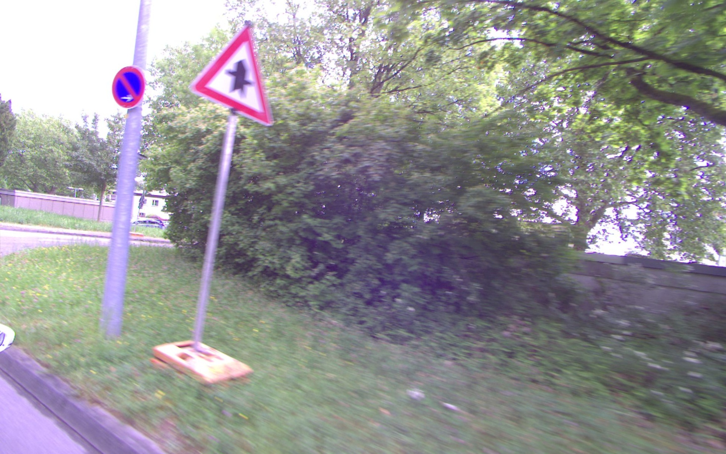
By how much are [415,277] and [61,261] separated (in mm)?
7072

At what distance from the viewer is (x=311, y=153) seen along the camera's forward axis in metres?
6.39

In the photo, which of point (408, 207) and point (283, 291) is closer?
point (408, 207)

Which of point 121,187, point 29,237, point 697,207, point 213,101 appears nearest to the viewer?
point 213,101

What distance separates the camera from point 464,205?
4.82 meters

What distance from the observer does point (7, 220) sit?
1859 cm

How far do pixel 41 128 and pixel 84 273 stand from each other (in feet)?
270

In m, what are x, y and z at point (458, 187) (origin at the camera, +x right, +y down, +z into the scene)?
(1.32, -0.67, 5.27)

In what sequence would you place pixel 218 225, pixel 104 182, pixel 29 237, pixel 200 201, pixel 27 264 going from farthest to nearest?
pixel 104 182, pixel 29 237, pixel 200 201, pixel 218 225, pixel 27 264

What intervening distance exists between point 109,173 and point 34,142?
6285 cm

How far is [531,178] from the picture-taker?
16.7ft

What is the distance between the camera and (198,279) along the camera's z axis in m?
7.19

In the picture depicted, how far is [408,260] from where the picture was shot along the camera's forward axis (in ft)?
17.0

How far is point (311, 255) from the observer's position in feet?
25.2

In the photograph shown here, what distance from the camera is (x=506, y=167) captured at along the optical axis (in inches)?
231

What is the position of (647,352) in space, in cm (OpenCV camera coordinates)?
(353, 138, 467)

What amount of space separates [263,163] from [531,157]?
4.32 meters

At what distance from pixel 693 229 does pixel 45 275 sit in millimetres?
26805

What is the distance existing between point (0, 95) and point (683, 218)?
47.3m

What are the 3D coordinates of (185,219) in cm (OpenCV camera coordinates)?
(-501, -49, 1044)

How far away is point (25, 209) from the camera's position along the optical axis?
22039 mm

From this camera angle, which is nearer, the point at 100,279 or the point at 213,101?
the point at 213,101

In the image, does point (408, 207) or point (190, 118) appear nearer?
point (408, 207)
